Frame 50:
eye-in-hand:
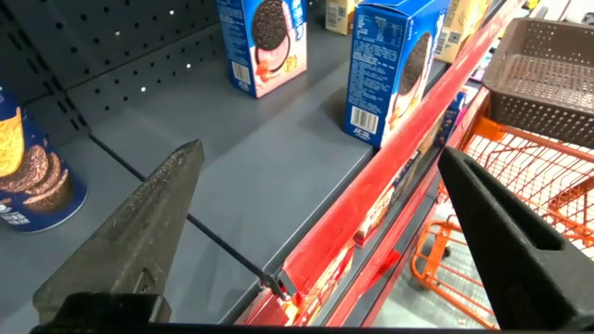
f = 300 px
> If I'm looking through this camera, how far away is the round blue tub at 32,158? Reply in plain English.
Maybe 22.3 cm.
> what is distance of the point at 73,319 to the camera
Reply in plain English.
6.1 cm.
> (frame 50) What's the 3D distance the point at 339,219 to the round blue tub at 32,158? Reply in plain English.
Around 24.3 cm.
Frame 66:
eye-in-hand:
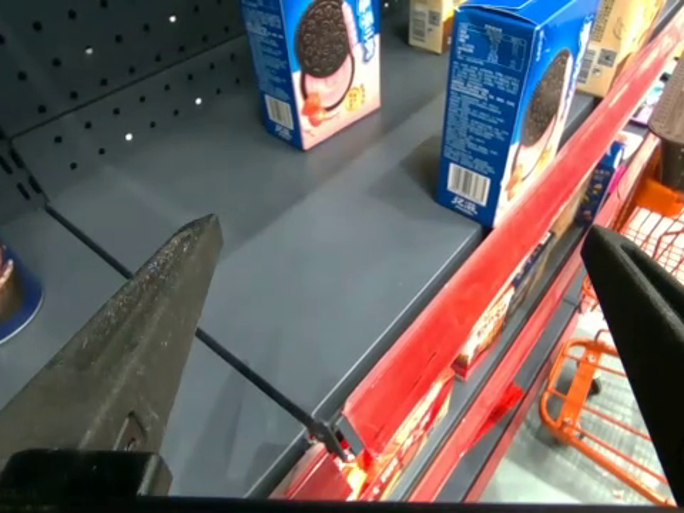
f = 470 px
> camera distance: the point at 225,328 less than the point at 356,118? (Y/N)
Y
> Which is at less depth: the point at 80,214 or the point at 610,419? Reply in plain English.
Going with the point at 80,214.
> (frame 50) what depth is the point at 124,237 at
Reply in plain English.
The point at 124,237 sits about 7.9 cm away.
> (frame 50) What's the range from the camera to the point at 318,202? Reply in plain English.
27.0 cm or so.
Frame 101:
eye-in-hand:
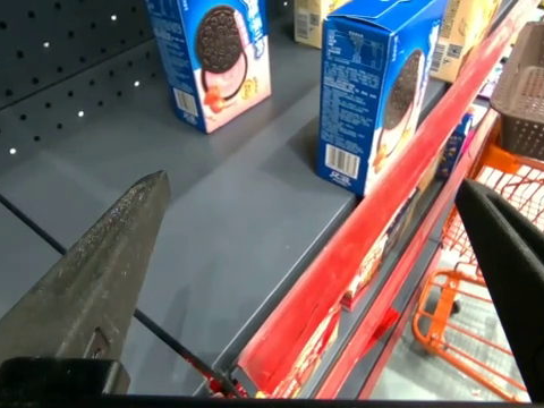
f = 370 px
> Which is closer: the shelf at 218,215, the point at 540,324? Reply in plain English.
The point at 540,324 is in front.
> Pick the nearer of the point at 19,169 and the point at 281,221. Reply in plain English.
The point at 281,221 is closer to the camera.
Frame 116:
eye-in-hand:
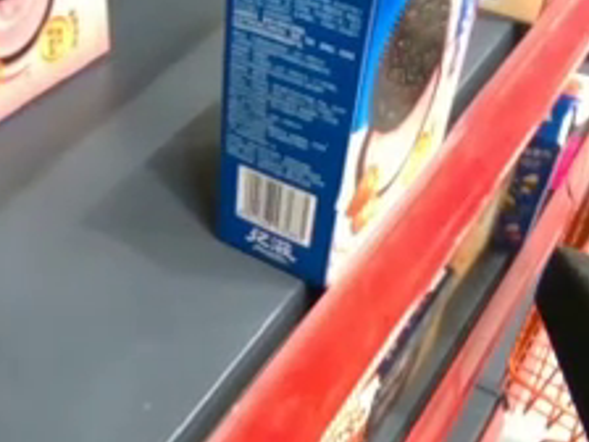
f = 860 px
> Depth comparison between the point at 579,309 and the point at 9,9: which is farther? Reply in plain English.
The point at 9,9.
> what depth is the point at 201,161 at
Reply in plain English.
I'd estimate 34.6 cm.
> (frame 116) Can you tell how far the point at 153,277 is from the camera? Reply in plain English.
The camera is 29.8 cm from the point at 153,277.
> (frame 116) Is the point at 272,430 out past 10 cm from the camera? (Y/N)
Y
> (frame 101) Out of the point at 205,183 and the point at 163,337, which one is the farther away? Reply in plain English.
It would be the point at 205,183.
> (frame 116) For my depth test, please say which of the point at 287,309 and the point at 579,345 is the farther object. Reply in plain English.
It would be the point at 287,309.
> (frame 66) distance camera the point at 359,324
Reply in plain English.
Roughly 26.3 cm.
